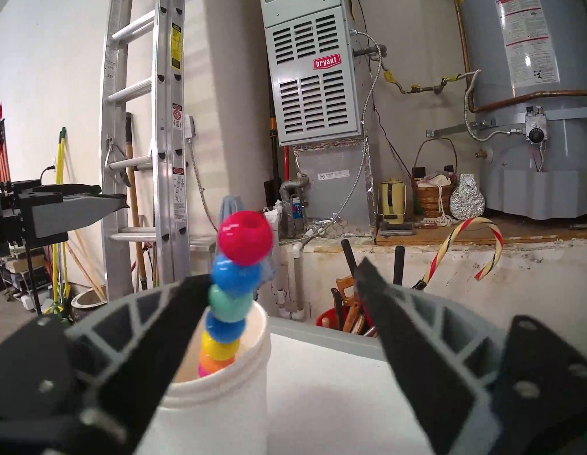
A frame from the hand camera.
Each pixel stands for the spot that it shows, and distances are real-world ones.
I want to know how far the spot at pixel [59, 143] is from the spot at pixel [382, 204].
Around 2.2 m.
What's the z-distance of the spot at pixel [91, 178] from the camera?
Around 1.7 m.
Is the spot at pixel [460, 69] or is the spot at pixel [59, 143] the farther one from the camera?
The spot at pixel [59, 143].
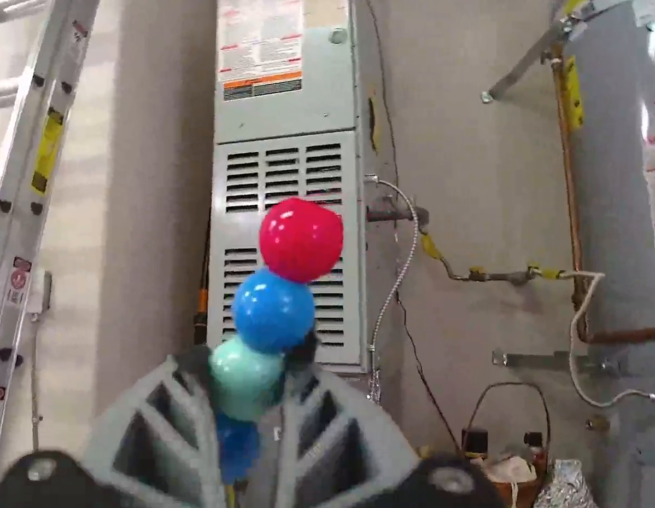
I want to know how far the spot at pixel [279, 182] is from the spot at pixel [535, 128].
Around 1.1 m.
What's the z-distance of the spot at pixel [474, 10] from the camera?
Around 1.9 m.
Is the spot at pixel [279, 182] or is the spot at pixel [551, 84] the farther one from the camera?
The spot at pixel [551, 84].
